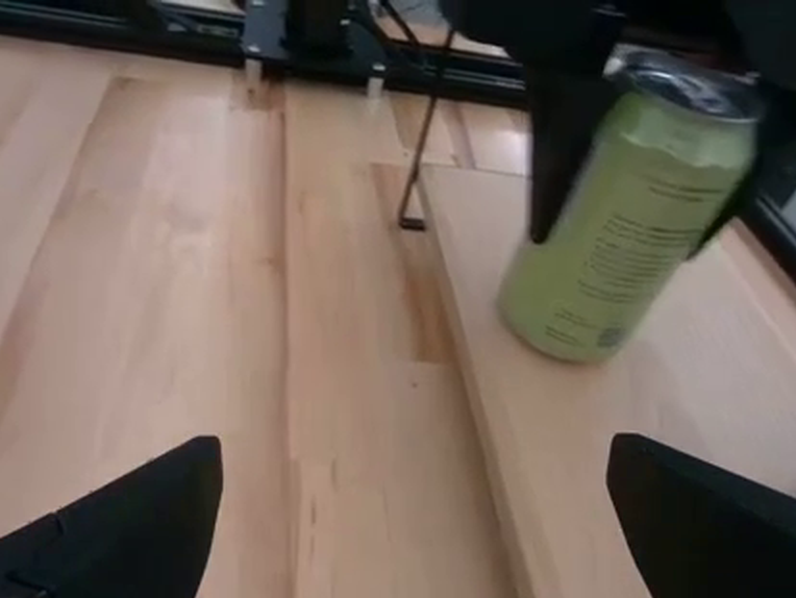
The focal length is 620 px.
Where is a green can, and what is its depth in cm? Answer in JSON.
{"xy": [670, 160], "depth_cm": 21.6}
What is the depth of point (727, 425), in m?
0.286
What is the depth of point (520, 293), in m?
0.288
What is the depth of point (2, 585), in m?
0.058
